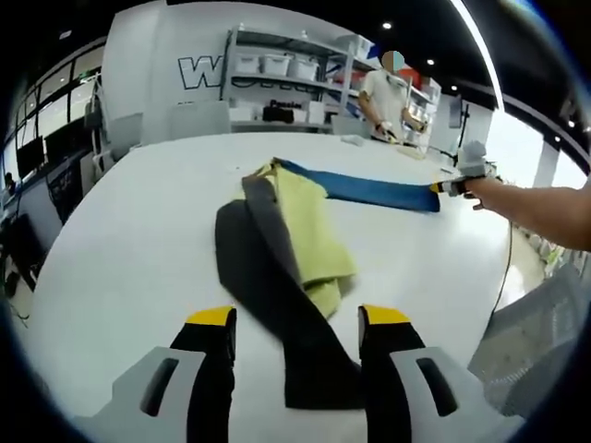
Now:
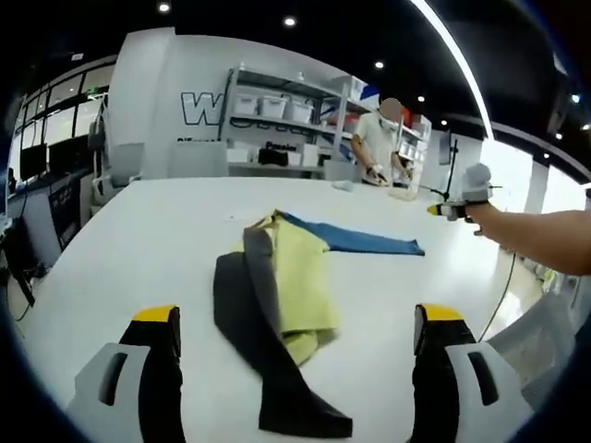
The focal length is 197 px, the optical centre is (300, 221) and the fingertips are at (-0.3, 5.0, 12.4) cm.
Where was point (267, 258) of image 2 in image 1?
[273, 204]
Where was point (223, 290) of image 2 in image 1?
[227, 242]
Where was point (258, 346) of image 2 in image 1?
[272, 303]
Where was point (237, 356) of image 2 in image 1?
[249, 317]
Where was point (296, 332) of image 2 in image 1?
[318, 282]
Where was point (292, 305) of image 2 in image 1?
[305, 252]
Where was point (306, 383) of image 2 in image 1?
[338, 340]
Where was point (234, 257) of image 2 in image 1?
[236, 205]
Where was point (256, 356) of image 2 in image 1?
[272, 317]
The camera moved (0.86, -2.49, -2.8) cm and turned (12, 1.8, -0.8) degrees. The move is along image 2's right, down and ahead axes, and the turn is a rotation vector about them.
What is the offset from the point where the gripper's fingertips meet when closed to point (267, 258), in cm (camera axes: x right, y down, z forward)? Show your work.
Same point in image 1: (273, 204)
Lens distortion: too large to triangulate
Depth ≈ 32.6 cm
Right of the camera ≈ -5.5 cm
Down from the camera ≈ 6.4 cm
Offset = (right, down, depth) − fingertips = (-5.5, 6.4, 32.6) − (-0.3, 5.0, 12.4) = (-5.2, 1.4, 20.2) cm
Would the fingertips close on that exact spot? no
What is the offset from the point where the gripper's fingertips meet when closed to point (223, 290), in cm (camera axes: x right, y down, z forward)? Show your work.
Same point in image 1: (227, 242)
Lens distortion: small
Without the rotation = (227, 242) rotated by (-12, -1.8, 0.8) degrees = (216, 285)
Disparity in x = 216 − 223 = -7 px, too small to triangulate
Depth ≈ 24.6 cm
Right of the camera ≈ -10.5 cm
Down from the camera ≈ 9.6 cm
Offset = (right, down, depth) − fingertips = (-10.5, 9.6, 24.6) − (-0.3, 5.0, 12.4) = (-10.2, 4.6, 12.2) cm
Would the fingertips close on that exact spot? no
